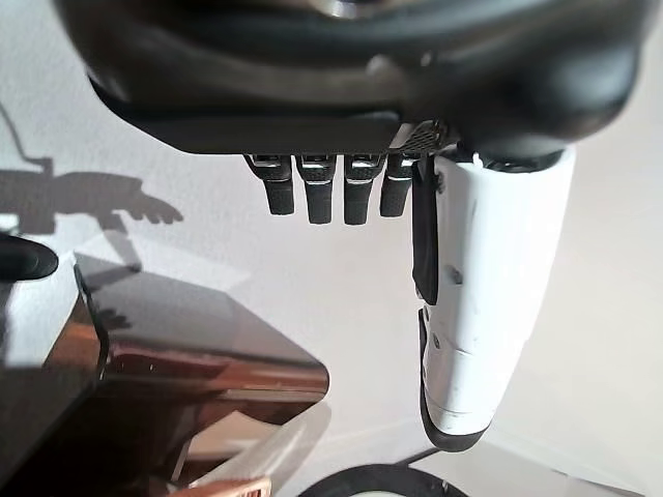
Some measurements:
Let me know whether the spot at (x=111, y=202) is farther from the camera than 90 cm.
No

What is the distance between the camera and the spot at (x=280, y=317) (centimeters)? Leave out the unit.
82.5

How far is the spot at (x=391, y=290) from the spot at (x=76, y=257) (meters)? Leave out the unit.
0.881

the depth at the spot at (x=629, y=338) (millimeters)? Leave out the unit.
1135

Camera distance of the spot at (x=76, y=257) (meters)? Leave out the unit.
0.535

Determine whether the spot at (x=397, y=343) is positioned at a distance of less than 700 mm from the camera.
No

